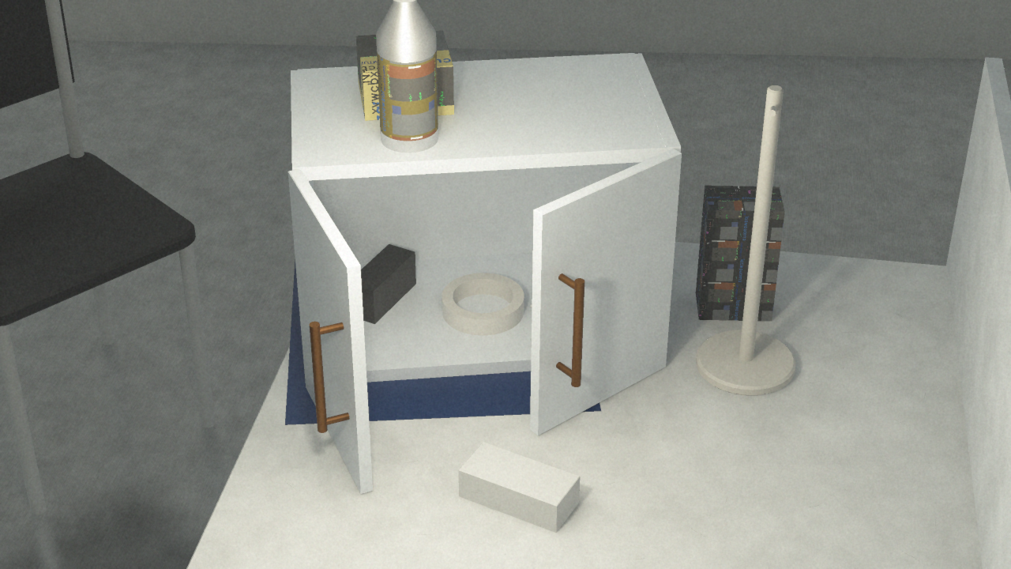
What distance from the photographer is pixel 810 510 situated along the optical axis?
5.768 ft

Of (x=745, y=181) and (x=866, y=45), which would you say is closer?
(x=745, y=181)

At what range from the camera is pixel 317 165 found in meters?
1.772

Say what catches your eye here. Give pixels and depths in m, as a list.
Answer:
- box (733, 252): 1.995 m
- block (386, 280): 2.011 m

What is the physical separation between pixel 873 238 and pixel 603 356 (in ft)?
6.903

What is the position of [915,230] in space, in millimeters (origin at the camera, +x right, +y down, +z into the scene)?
(981, -129, 3855)

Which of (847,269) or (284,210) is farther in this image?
(284,210)

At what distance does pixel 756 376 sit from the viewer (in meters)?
1.934

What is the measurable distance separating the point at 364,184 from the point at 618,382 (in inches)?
16.73

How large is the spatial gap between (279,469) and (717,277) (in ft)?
1.966

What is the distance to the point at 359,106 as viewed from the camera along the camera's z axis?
1.887 m

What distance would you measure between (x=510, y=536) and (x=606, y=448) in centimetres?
18.3

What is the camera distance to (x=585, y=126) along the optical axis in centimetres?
184.8

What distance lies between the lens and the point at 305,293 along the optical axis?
181.7 cm

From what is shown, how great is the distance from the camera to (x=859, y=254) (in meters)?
3.765

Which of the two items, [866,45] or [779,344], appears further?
[866,45]

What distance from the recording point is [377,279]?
2.008 metres

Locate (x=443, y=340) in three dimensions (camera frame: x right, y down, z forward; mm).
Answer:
(-76, 69, 1987)
